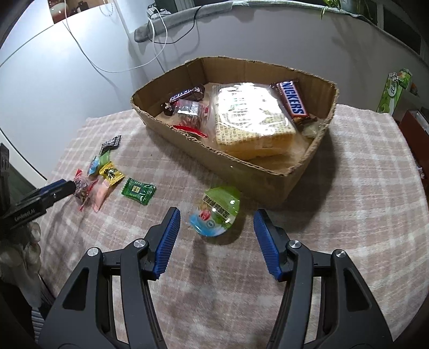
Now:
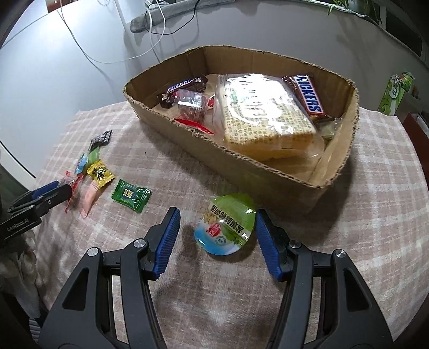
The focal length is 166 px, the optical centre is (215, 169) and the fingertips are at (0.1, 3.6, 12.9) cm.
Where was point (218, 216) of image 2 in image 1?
[209, 204]
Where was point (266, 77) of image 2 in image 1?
[255, 85]
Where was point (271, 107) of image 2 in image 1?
[255, 113]
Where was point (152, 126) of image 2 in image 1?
[156, 132]
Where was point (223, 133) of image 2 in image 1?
[213, 136]
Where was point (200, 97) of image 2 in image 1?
[197, 106]
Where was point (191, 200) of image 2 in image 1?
[189, 193]
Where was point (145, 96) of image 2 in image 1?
[149, 105]
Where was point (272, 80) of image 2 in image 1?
[260, 88]
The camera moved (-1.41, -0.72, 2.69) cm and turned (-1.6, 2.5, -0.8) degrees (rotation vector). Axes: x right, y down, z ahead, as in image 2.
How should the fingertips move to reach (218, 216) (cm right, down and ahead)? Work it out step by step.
Match in image 1: (209, 204)
Lens distortion: small
Without the rotation = (209, 204) rotated by (1.6, -2.5, 0.8) degrees = (201, 199)
Shift in x = 201 - 218 = -17 px
Pixels from centre = 201 - 215 = -14 px
Depth = (focal length * move right - pixels from centre * move ahead) / shift = (166 * (-1.41) - (-14) * 2.69) / (-17) = (-234.06 - (-37.66)) / (-17) = -196.4 / (-17) = 11.6 cm
Right of the camera = (x - centre x) * depth / focal length = (218 - 215) * 11.6 / 166 = 0.2 cm
Down from the camera = (y - centre y) * depth / focal length = (216 - 169) * 11.6 / 166 = 3.3 cm
From the fingertips = (right, down, depth) - fingertips = (0.2, 3.3, 11.6) - (0.1, 3.6, 12.9) = (0.1, -0.3, -1.3) cm
Would closing now pinch that exact spot? yes
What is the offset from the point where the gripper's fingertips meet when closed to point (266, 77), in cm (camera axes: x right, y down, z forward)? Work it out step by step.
Match in image 1: (255, 85)
Lens distortion: too large to triangulate
Depth ≈ 16.5 cm
Right of the camera ≈ 5.9 cm
Down from the camera ≈ -10.6 cm
From the fingertips = (right, down, depth) - fingertips = (5.9, -10.6, 16.5) - (0.1, 3.6, 12.9) = (5.8, -14.2, 3.6) cm
Would closing now pinch that exact spot? no
